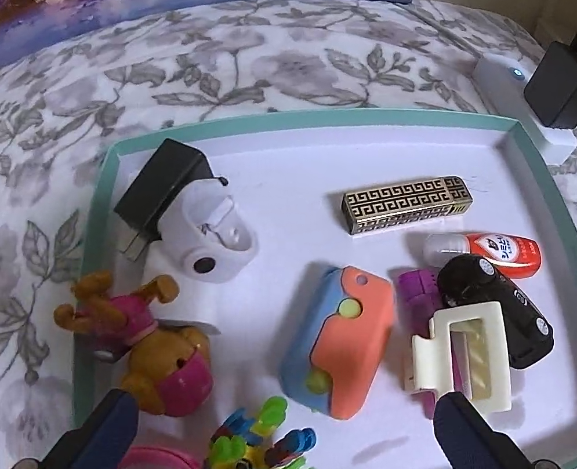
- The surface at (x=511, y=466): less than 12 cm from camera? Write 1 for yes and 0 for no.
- 1
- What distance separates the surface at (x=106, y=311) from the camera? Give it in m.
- 0.132 m
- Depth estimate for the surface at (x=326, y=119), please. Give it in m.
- 0.221 m
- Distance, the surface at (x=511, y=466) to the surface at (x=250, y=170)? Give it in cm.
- 20.9 cm
